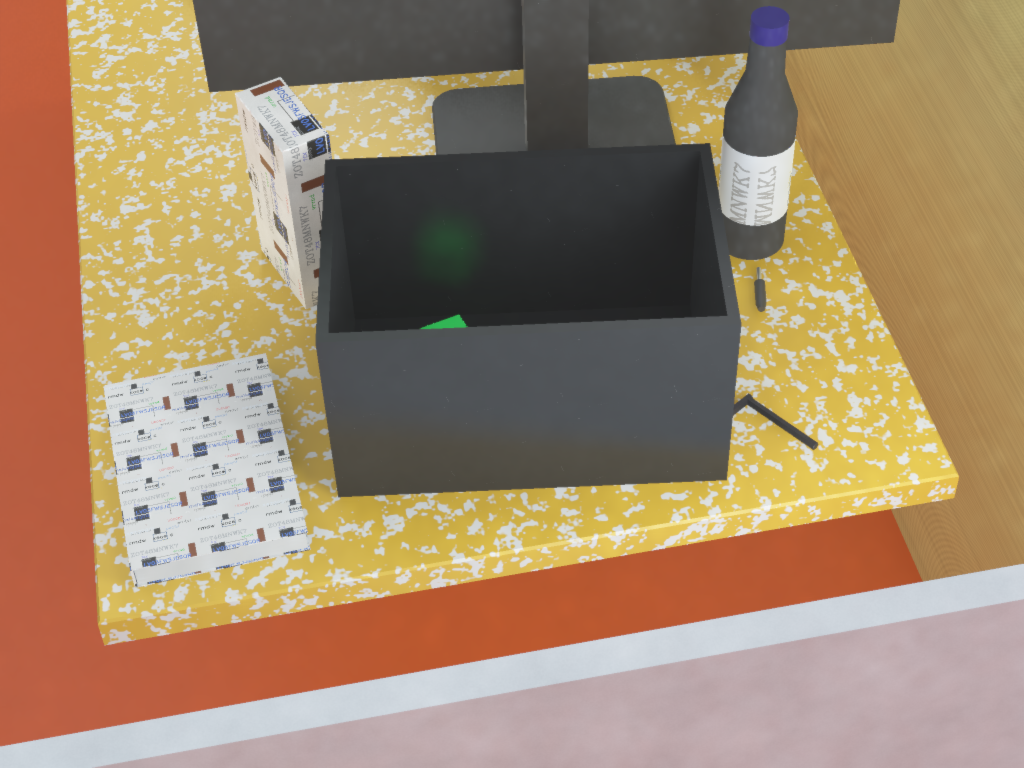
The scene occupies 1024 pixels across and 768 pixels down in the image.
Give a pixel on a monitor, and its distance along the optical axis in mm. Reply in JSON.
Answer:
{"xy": [508, 43], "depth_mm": 1595}

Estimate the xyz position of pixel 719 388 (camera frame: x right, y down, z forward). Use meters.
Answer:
(0.151, 0.003, 1.330)

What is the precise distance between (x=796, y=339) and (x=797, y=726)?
633mm

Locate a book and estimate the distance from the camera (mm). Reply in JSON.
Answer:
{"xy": [203, 470], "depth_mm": 1398}

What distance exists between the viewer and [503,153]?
1417 millimetres

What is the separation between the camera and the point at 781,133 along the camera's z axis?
147.8 centimetres

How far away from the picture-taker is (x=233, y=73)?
159.3 centimetres

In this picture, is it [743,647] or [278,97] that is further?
[278,97]

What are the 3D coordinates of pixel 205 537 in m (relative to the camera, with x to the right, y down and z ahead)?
(-0.227, 0.114, 1.353)

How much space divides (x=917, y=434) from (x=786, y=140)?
0.26m

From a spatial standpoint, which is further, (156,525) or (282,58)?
(282,58)

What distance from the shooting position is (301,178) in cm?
144.9

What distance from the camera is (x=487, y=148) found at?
1.67 metres

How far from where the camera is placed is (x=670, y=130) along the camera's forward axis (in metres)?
1.68

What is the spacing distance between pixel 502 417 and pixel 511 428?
1.4 centimetres

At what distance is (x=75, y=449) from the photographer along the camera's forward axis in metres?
2.30

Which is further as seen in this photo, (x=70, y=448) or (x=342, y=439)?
(x=70, y=448)

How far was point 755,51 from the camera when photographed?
4.721 feet

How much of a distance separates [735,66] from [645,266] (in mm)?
352
